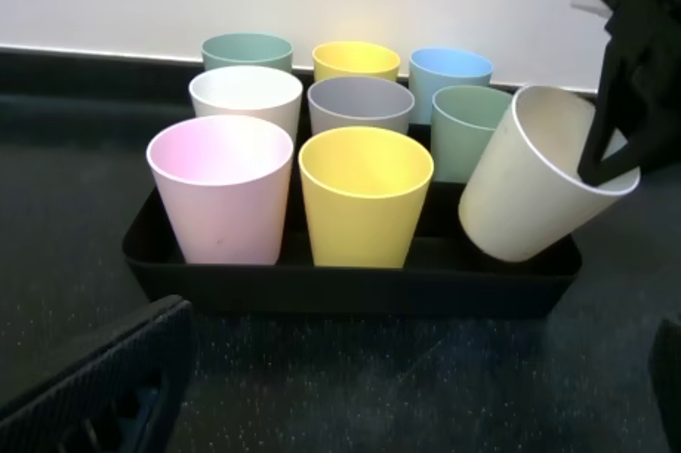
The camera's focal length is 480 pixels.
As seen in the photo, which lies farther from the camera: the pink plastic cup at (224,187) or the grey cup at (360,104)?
The grey cup
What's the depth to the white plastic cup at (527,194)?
23.5 centimeters
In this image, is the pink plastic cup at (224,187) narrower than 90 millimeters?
Yes
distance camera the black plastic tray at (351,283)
26.2 centimeters
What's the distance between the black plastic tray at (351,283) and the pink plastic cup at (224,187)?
8.4 centimeters
